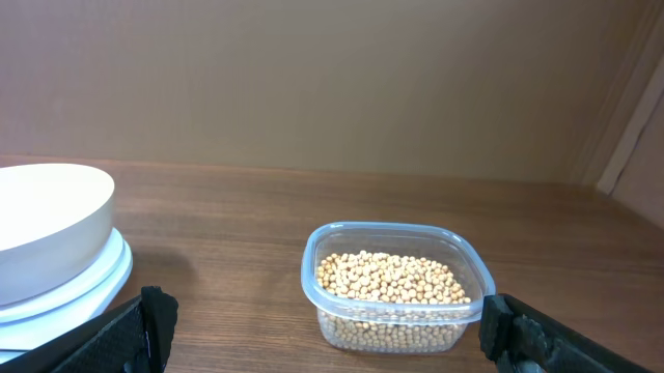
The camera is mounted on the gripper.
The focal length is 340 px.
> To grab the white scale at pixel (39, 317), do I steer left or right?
I'd say left.
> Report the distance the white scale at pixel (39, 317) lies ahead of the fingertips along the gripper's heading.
About 13.1 centimeters along the axis.
